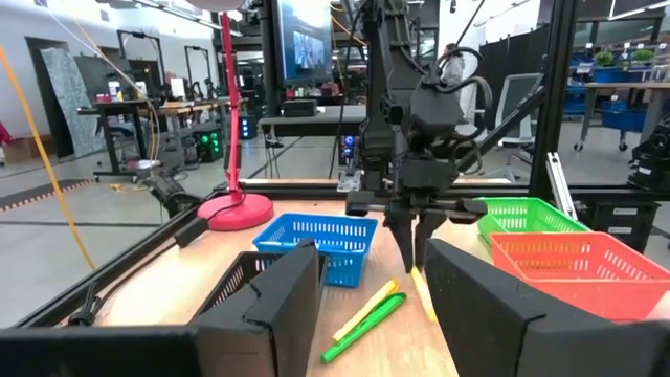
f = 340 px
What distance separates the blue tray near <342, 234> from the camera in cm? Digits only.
52.0
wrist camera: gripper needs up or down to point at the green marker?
down
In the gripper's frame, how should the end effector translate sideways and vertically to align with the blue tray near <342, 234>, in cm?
left by 0.4; down by 18.2
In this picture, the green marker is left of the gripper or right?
right
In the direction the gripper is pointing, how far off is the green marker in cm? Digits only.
23.0
